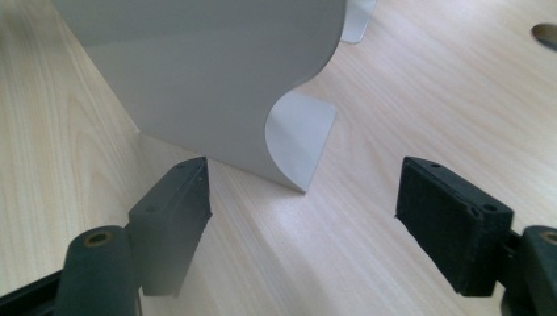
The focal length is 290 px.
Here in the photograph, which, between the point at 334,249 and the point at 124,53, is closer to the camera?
the point at 124,53

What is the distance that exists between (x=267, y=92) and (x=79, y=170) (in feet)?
0.539

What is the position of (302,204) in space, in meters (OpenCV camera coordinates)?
(0.017, 0.032, 0.197)

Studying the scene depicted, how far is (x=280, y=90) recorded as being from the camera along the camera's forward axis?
12.3 centimetres

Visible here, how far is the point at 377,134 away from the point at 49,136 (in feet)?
0.847

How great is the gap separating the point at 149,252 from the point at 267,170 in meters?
0.128

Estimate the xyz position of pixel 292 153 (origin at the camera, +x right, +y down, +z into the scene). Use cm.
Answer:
(1.1, -0.3, 21.8)

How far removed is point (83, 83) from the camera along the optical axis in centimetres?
24.9

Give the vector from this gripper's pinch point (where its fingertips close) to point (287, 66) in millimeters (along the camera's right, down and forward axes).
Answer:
(-5, -42, -1)

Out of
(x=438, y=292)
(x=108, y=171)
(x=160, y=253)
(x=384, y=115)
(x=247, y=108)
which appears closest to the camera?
(x=160, y=253)

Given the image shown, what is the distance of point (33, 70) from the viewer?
0.256 metres

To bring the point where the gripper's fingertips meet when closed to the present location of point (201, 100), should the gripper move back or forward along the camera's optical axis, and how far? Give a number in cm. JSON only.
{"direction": "forward", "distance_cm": 4.4}

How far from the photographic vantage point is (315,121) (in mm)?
234

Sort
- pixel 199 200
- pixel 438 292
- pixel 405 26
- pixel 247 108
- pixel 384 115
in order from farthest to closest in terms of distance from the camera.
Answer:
pixel 405 26
pixel 384 115
pixel 438 292
pixel 247 108
pixel 199 200

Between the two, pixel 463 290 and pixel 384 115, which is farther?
pixel 384 115

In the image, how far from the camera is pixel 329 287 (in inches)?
6.75

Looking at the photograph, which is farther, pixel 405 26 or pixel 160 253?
pixel 405 26

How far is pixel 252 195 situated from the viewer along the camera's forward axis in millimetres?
200

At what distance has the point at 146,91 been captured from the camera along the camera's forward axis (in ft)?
0.562

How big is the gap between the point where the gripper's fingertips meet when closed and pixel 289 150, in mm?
108

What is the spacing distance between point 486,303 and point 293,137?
16.2cm

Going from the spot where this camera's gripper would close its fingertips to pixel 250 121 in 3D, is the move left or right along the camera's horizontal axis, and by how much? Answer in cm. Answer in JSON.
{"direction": "left", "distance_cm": 2.4}

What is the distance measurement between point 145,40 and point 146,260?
10.9 cm

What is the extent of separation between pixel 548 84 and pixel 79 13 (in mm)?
365

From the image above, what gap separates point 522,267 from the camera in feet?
0.202

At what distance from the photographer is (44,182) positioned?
0.201 meters

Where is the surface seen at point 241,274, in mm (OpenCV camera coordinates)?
(-23, 71, 174)
